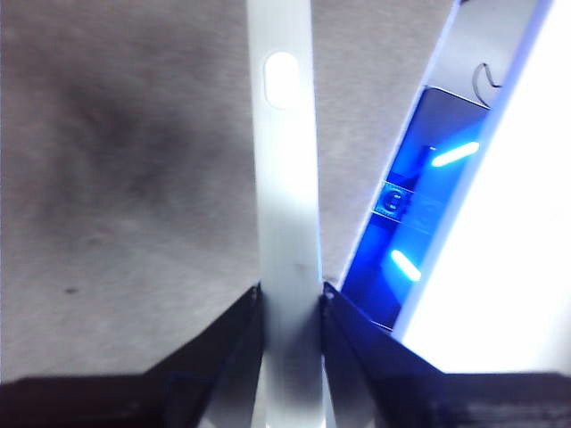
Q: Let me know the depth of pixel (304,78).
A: The camera is 11.3 centimeters from pixel (304,78).
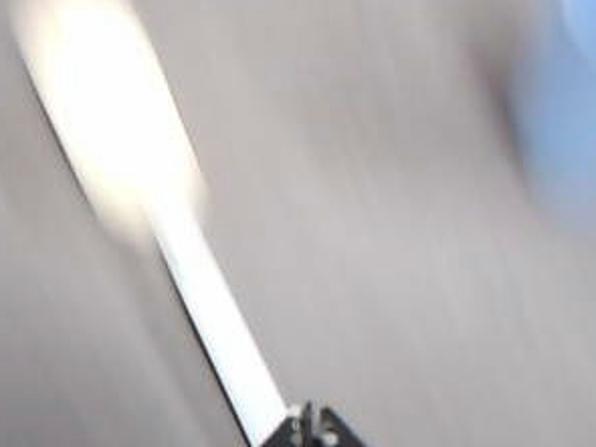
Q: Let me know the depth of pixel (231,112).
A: The camera is 47.8 centimeters from pixel (231,112).
